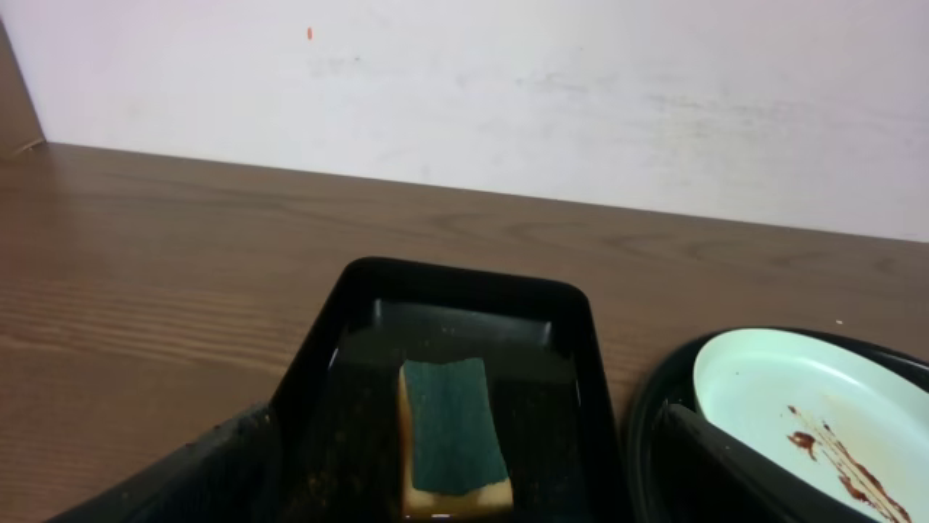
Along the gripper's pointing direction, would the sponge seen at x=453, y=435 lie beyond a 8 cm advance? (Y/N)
Y
